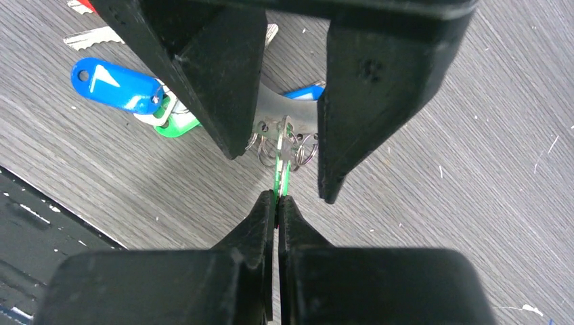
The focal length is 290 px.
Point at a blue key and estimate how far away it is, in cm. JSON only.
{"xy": [106, 82], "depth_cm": 15.2}
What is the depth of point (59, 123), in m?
0.16
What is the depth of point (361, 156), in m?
0.08
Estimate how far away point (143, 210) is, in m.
0.17
